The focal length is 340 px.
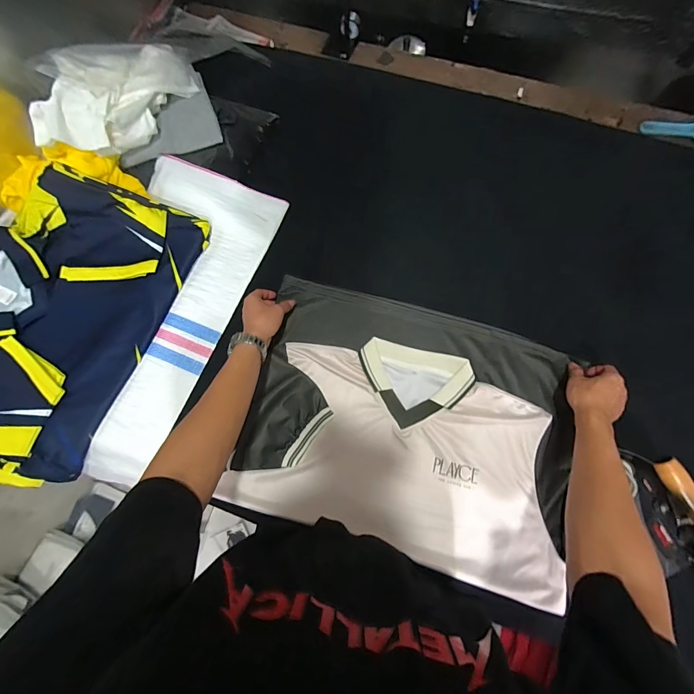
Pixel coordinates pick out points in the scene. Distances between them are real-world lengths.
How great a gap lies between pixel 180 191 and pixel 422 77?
686mm

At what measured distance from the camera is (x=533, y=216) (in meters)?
0.778

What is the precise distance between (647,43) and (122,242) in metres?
1.468

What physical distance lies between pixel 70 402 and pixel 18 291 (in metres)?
0.264

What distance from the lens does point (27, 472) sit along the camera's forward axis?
0.611m

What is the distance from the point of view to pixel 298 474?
608mm

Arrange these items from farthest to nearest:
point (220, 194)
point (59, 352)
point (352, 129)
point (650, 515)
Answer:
point (352, 129) → point (220, 194) → point (59, 352) → point (650, 515)

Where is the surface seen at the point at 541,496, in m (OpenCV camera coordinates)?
(0.334, 0.258, 0.592)

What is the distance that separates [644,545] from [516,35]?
1.310 m

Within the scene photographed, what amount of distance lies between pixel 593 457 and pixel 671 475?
145 millimetres

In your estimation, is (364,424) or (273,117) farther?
(273,117)

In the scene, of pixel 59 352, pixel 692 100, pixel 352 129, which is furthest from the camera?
pixel 692 100

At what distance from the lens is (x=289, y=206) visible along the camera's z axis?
77.1 centimetres

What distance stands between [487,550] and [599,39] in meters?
1.381

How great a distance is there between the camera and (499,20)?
987 mm

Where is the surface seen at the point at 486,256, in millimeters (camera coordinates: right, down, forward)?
(324, -211, 802)

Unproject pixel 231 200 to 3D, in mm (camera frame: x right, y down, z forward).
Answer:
(-256, -324, 762)

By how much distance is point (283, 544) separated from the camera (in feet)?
1.794

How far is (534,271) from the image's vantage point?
0.767 meters

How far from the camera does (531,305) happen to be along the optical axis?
76.0 cm

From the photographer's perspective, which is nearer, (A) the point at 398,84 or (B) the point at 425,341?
(B) the point at 425,341

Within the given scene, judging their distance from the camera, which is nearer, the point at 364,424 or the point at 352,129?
the point at 364,424

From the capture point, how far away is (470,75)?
2.952 ft
